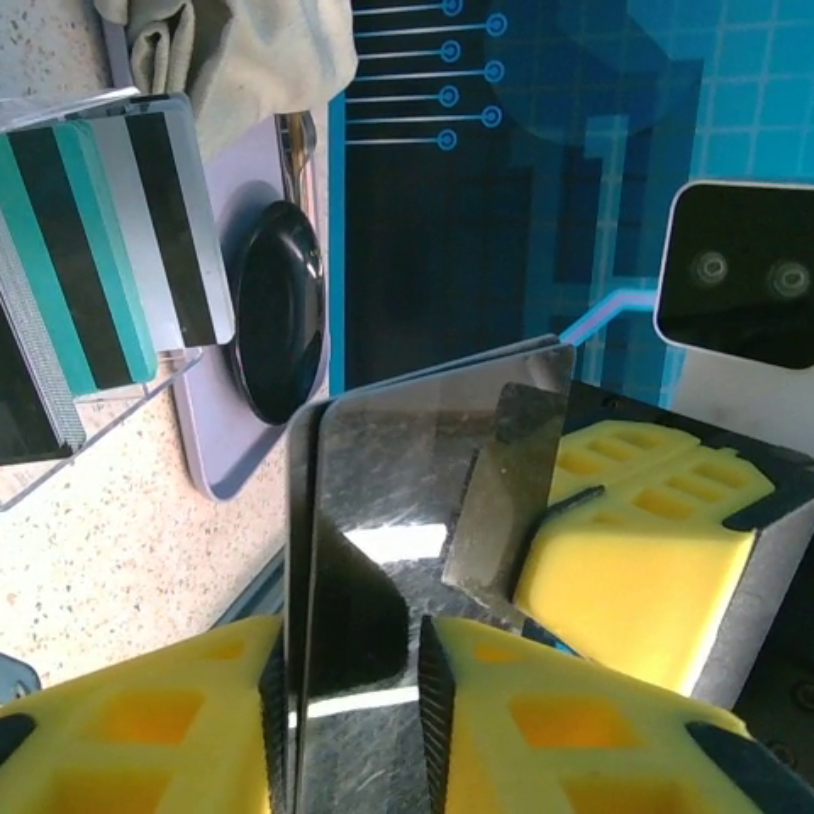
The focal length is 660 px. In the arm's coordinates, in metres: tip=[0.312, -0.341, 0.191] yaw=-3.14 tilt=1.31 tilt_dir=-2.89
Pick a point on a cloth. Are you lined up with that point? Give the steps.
Cloth: at (256, 50)
Spot straight below the gripper: (358, 648)
Error right in the picture ≈ 0.260 m, after correcting for the viewing angle (in raw pixels, the point is left of the landing spot)
Error up in the picture ≈ 0.157 m
Picture right, in the arm's axes = (cos(yaw), sin(yaw)) = (cos(-3.14), sin(-3.14)) = (-1.000, -0.002)
Picture up, in the arm's axes = (-sin(yaw), cos(yaw)) = (0.002, -1.000)
Move = error right × picture right + error up × picture up = 0.260 × (-1.000, -0.002) + 0.157 × (0.002, -1.000) = (-0.260, -0.158) m
Target = tip + move = (0.312, -0.341) + (-0.260, -0.158) = (0.052, -0.499) m
Distance to move = √((-0.260)² + (-0.158)²) = 0.304 m
Lined up (within 0.02 m)? 0.304 ≥ 0.02, so no
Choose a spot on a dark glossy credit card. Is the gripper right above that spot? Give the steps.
Dark glossy credit card: at (384, 492)
Spot straight below the gripper: (358, 648)
Error right in the picture ≈ -0.004 m
Error up in the picture ≈ 0.025 m
Picture right, in the arm's axes = (cos(yaw), sin(yaw)) = (cos(-3.14), sin(-3.14)) = (-1.000, -0.002)
Picture up, in the arm's axes = (-sin(yaw), cos(yaw)) = (0.002, -1.000)
Move = error right × picture right + error up × picture up = -0.004 × (-1.000, -0.002) + 0.025 × (0.002, -1.000) = (0.004, -0.025) m
Target = tip + move = (0.312, -0.341) + (0.004, -0.025) = (0.316, -0.366) m
Distance to move = √(0.004² + (-0.025)²) = 0.025 m
Lined up (within 0.02 m)? 0.025 ≥ 0.02, so no
